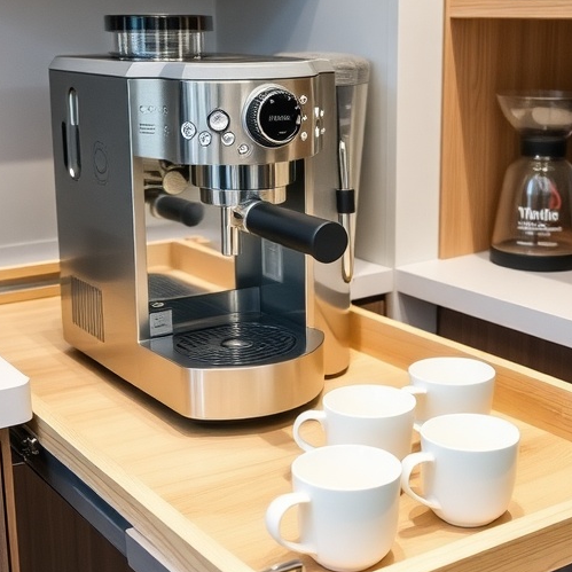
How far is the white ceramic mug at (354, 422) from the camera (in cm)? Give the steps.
Edge pixels: (296, 418), (413, 429)
Physical span ≈ 10.8 cm
Span in the image = √((413 - 296)² + (429 - 418)²) = 118 px
Focal length ≈ 1090 px
Depth = focal length · physical span / span in the image = 1090 · 10.8 / 118 = 99.8 cm
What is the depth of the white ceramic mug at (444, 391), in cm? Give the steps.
Edge pixels: (405, 389), (493, 389)
Physical span ≈ 8.9 cm
Span in the image = 493 - 405 = 88 px
Depth = focal length · physical span / span in the image = 1090 · 8.9 / 88 = 110.2 cm
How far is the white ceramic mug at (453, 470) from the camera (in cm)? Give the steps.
Edge pixels: (401, 470), (516, 470)
Physical span ≈ 9.7 cm
Span in the image = 516 - 401 = 115 px
Depth = focal length · physical span / span in the image = 1090 · 9.7 / 115 = 91.9 cm
